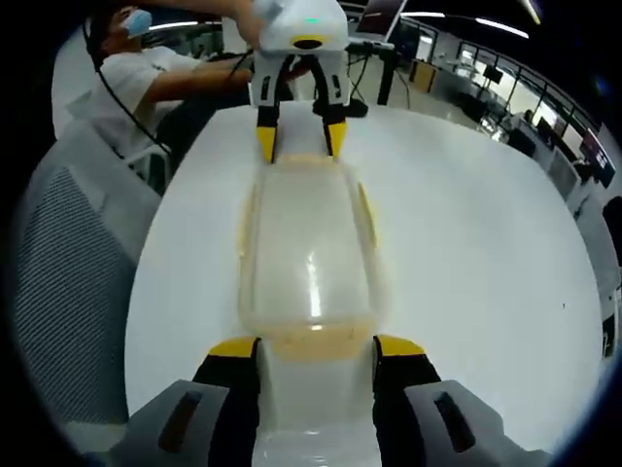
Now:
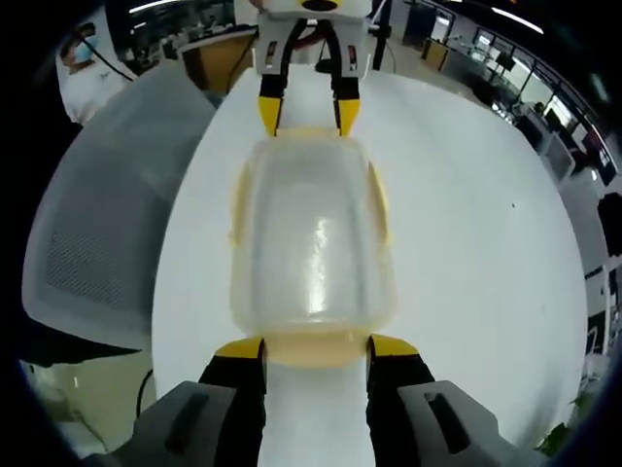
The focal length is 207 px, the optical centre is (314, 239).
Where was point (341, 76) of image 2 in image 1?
moved
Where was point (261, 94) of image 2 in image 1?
moved
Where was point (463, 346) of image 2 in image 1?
out of view
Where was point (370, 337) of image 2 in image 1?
on the gripper
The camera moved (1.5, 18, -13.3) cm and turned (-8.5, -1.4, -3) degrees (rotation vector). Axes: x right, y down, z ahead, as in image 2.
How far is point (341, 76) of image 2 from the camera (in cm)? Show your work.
In image 1: it moved, so can't triangulate
Depth by eye ≈ 14.1 cm
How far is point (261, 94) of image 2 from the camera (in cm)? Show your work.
In image 1: it moved, so can't triangulate
Depth by eye ≈ 14.8 cm
